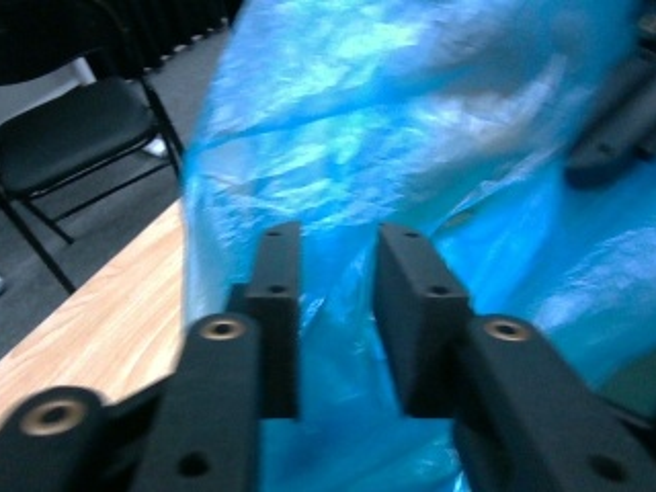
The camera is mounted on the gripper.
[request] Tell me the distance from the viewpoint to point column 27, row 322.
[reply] 122.8cm from the camera.
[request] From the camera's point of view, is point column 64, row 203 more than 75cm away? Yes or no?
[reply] Yes
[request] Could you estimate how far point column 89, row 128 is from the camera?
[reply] It's 103.0cm away.
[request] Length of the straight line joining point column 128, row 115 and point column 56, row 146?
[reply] approx 18.0cm
